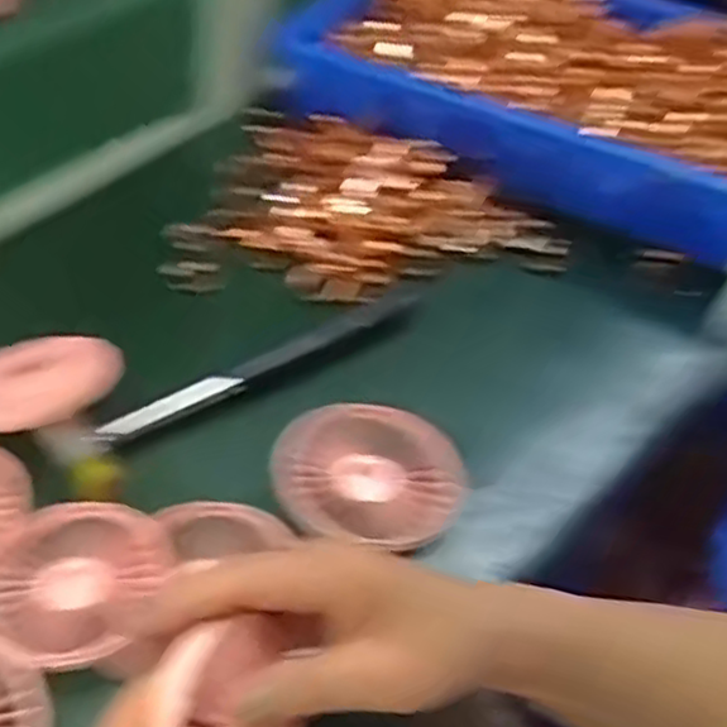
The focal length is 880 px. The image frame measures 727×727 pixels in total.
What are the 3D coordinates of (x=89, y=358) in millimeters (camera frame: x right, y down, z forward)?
(-148, -4, 467)

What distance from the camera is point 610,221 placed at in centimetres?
66.3

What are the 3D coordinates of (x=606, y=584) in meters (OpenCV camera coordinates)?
(0.237, 0.222, 0.910)

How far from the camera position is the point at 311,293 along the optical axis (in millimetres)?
574

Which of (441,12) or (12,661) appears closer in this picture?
(12,661)

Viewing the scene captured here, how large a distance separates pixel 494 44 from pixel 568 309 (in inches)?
10.41

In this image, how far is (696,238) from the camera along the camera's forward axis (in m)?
0.671

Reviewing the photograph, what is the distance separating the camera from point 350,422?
48.6cm

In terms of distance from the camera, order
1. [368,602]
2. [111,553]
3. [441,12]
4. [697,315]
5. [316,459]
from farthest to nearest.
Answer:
[441,12] → [697,315] → [316,459] → [111,553] → [368,602]

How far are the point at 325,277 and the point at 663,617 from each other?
0.289 meters

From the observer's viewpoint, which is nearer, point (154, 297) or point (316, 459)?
point (316, 459)

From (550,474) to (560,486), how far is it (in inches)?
0.46

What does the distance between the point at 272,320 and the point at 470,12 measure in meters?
0.353

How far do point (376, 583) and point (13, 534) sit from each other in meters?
0.200

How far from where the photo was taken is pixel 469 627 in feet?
1.061

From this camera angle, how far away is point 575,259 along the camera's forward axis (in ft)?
2.156

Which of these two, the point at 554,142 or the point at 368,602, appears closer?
the point at 368,602

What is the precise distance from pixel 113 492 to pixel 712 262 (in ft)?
1.486

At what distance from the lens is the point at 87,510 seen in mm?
411

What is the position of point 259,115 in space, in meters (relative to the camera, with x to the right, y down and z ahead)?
(-0.081, -0.182, 0.694)

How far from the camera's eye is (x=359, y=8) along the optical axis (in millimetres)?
787

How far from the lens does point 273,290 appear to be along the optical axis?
0.574 m

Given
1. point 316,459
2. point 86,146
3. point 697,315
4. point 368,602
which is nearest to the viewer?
point 368,602
